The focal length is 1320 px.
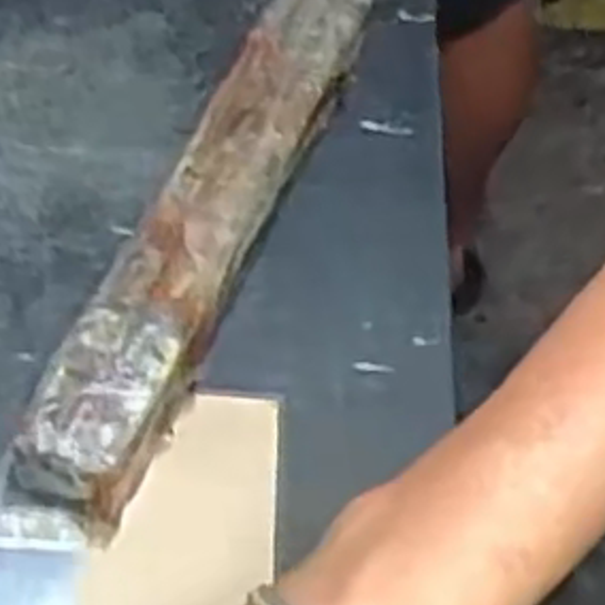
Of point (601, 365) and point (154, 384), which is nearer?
point (601, 365)

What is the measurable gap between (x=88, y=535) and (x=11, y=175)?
173mm

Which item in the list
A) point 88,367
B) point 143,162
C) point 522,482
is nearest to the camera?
point 522,482

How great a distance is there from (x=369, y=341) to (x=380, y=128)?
0.113m

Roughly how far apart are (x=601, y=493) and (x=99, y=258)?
10.14 inches

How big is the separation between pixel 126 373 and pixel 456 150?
1.314m

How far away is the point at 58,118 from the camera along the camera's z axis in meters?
0.566

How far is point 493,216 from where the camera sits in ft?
5.597

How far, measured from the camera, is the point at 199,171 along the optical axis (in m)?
0.502

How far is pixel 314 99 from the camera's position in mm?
527

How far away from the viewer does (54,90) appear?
57.4 cm

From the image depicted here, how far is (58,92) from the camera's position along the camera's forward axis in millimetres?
574

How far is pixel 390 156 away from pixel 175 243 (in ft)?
0.416

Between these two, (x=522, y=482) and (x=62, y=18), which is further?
(x=62, y=18)

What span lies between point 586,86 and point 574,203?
0.228m

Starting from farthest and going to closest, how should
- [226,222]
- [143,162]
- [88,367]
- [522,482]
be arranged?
[143,162]
[226,222]
[88,367]
[522,482]

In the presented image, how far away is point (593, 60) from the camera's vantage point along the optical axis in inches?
76.78

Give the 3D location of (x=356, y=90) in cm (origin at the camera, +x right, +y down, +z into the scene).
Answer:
(2.3, -9.0, 57.0)

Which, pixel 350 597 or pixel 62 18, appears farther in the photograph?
pixel 62 18

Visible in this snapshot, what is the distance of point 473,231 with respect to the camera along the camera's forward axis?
5.519 ft

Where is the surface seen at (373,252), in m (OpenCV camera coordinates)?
(0.029, -0.020, 0.532)

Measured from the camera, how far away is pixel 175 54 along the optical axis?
0.591 meters

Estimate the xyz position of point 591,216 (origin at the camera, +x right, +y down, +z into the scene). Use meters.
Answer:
(0.390, -0.116, 1.792)
